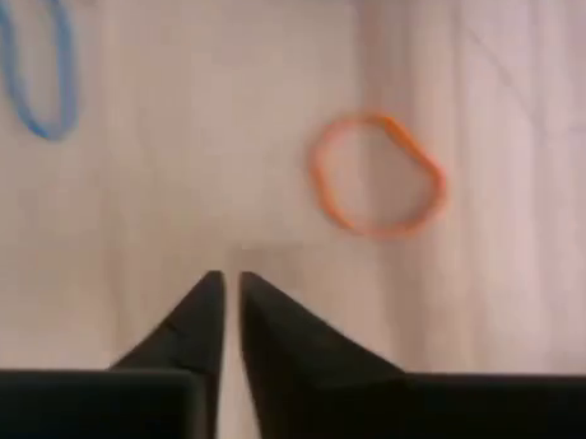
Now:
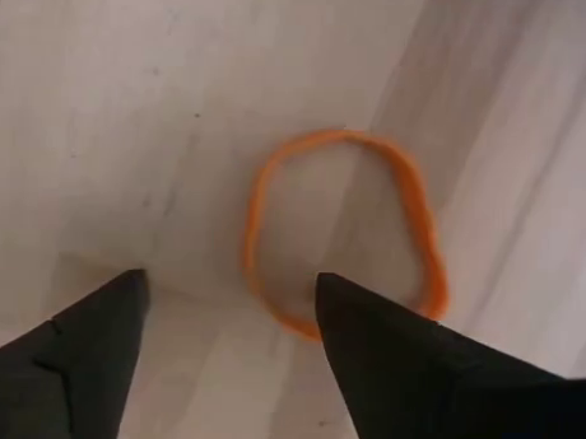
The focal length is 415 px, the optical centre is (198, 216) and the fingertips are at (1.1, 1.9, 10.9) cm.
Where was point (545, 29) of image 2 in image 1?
[421, 17]
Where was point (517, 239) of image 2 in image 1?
[465, 133]
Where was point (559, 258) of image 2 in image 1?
[493, 135]
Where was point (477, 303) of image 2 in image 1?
[462, 178]
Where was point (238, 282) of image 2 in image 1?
[328, 221]
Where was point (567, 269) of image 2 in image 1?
[501, 139]
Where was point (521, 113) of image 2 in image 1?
[431, 65]
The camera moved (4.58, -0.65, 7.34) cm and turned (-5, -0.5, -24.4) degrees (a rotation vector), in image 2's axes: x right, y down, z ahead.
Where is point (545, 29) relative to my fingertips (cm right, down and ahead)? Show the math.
Same point in image 1: (421, 17)
Lens distortion: small
Corrected for the turn = (421, 17) rotated by (5, 0.5, 24.4) degrees = (507, 88)
Disparity in y = 88 - 29 = 59 px
Pixels from centre = 88 - 216 = -128 px
Depth = (focal length × move down - pixels from centre × move ahead) / disparity = (415 × (-0.65) - (-128) × 7.34) / 59 = (-269.75 - (-939.52)) / 59 = 669.77 / 59 = 11.4 cm
Right of the camera ≈ 9.7 cm
Down from the camera ≈ -5.2 cm
Offset = (right, down, depth) - fingertips = (9.7, -5.2, 11.4) - (1.1, 1.9, 10.9) = (8.6, -7.1, 0.5) cm
Would closing now pinch that exact spot? no
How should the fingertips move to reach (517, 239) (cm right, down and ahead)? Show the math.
Same point in image 1: (465, 133)
Lens distortion: small, but the point shifts too little to triangulate reliably
Depth ≈ 11.4 cm
Right of the camera ≈ 8.9 cm
Down from the camera ≈ 0.7 cm
Offset = (right, down, depth) - fingertips = (8.9, 0.7, 11.4) - (1.1, 1.9, 10.9) = (7.8, -1.2, 0.5) cm
Would closing now pinch that exact spot? no
